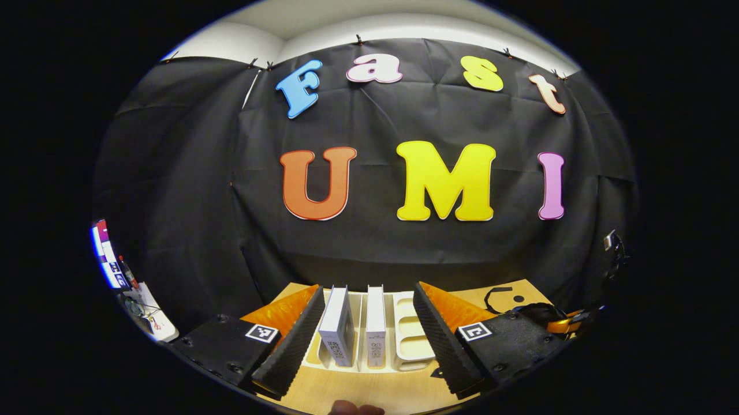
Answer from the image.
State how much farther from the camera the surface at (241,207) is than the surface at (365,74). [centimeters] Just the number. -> 11.3
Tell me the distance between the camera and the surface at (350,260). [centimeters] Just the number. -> 63.0
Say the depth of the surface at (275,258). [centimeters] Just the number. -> 69.7
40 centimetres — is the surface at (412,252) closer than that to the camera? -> no
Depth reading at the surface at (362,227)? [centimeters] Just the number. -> 61.2
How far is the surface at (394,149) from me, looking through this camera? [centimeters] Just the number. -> 55.9
